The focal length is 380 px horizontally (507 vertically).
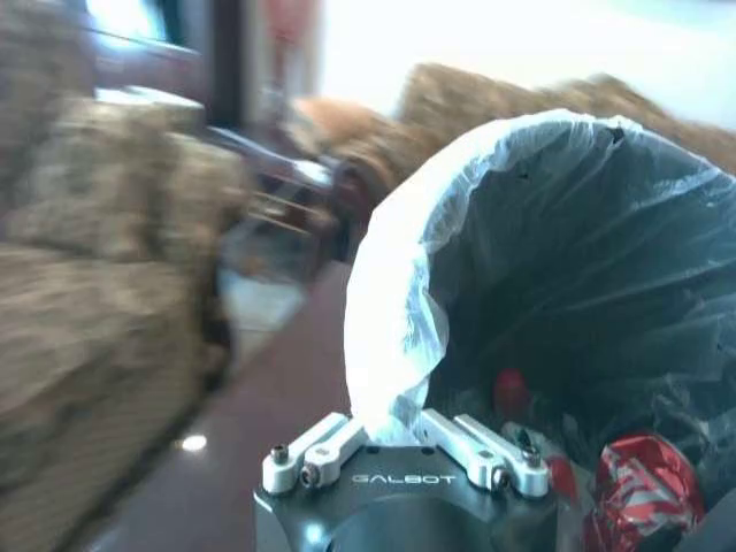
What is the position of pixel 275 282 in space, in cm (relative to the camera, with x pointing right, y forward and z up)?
(-53.1, 201.3, -1.4)

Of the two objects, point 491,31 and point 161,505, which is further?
point 491,31

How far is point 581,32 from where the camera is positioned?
6.185ft

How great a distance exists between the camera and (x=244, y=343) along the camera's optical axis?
1601 millimetres

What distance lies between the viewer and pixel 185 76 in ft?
7.347

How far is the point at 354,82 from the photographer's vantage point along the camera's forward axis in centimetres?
231.0

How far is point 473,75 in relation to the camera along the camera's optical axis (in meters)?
1.875

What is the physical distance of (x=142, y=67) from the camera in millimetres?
2326

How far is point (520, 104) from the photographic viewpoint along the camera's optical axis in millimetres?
1790

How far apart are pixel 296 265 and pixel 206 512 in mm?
1658

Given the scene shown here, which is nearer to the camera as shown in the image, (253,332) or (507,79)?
(253,332)

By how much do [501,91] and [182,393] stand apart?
5.585 feet

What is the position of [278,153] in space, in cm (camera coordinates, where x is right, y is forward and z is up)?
(-49.6, 194.4, 48.9)

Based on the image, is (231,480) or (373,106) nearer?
(231,480)

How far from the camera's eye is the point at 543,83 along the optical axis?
6.524ft

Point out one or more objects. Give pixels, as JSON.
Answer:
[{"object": "crushed red can", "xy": [638, 490]}, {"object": "trash bin", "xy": [575, 265]}]

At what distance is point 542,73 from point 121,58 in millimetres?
2539

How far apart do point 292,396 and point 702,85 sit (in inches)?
86.89
